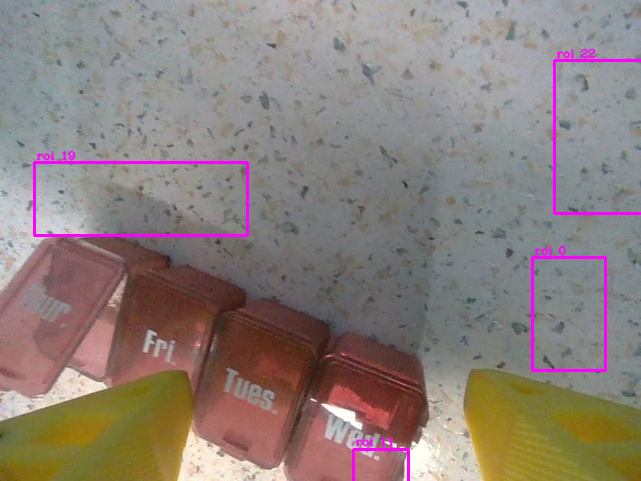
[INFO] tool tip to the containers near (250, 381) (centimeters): 2.1
